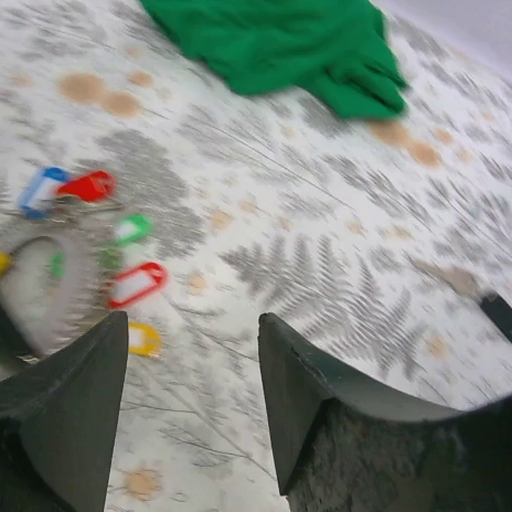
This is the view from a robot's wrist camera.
The Euclidean distance from the gripper fingertips to the green tag near column 136, row 226 is 18.2 cm.
The Euclidean distance from the gripper fingertips to the blue tag near column 50, row 179 is 23.0 cm.
The Euclidean distance from the gripper fingertips to the red key near column 96, row 187 is 20.9 cm.
